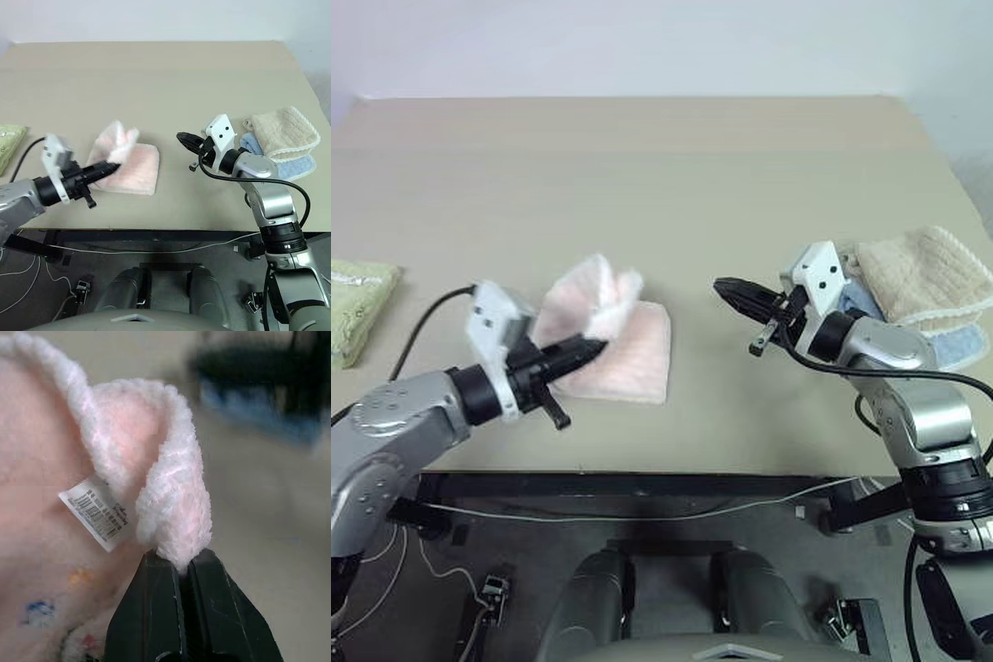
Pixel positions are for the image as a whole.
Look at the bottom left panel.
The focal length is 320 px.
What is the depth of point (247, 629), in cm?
6.4
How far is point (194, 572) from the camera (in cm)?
7.6
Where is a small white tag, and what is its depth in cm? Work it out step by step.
Position in the image: (94, 513)
Opposite edges: (77, 485), (124, 540)
Span in the image = √((124 - 77)² + (540 - 485)²) = 72 px
Physical span ≈ 2.6 cm
Depth = focal length · physical span / span in the image = 320 · 2.6 / 72 = 11.6 cm
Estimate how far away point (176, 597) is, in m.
0.069
